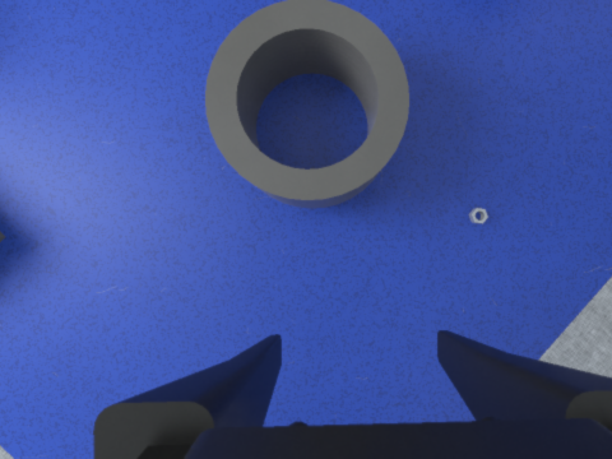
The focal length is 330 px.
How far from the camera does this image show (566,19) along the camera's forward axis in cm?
21.2

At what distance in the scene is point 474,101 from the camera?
0.215 m

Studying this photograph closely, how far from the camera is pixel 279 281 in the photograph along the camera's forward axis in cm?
22.1

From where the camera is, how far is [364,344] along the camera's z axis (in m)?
0.216

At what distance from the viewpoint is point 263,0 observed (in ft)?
0.746

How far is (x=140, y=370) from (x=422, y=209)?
0.708ft

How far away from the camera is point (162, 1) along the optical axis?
9.14 inches

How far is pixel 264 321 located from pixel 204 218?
0.080 meters

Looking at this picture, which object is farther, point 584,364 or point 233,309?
point 584,364

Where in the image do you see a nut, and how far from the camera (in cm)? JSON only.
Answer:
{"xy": [482, 216], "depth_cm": 21.1}

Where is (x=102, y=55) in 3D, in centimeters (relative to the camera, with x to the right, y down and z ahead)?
(-13.6, -11.7, 23.4)

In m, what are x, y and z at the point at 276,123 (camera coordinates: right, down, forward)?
(-0.019, -0.072, 0.224)

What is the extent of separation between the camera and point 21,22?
0.782 feet

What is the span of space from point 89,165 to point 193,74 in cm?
9.2

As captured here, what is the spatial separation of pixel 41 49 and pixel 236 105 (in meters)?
0.162

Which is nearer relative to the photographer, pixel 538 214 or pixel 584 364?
pixel 538 214

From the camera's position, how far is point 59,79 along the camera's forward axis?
23.6cm
